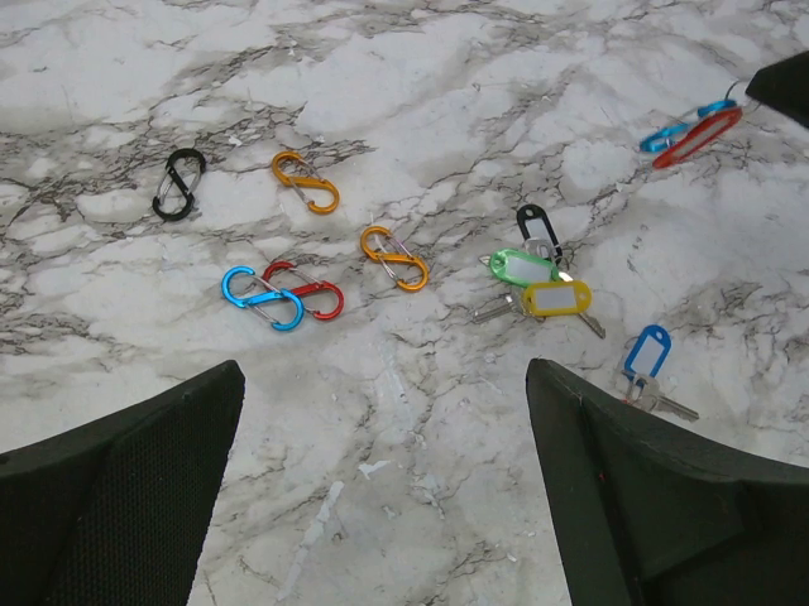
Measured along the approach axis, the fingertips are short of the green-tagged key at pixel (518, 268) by 15.0 centimeters.
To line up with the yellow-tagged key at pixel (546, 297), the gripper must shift right.
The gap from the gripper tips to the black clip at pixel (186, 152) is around 23.5 centimeters.
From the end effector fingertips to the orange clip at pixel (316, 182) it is 20.3 centimeters.
